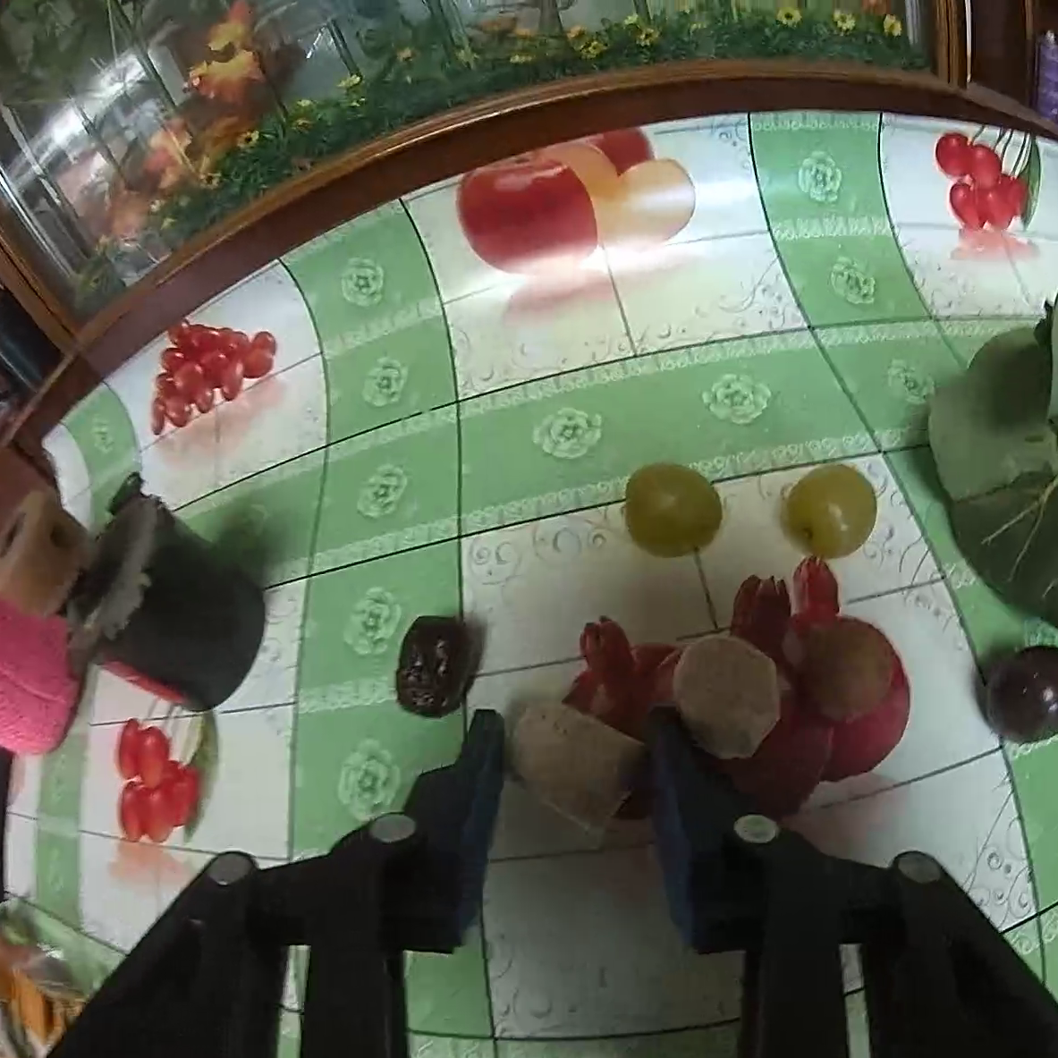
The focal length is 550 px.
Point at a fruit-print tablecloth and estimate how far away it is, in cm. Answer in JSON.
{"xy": [577, 359], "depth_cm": 18.8}
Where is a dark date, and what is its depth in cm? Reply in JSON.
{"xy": [438, 667], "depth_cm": 13.3}
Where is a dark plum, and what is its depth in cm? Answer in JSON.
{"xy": [1033, 694], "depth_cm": 9.1}
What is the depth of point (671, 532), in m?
0.135
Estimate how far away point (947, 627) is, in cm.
11.9
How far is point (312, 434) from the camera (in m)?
0.206
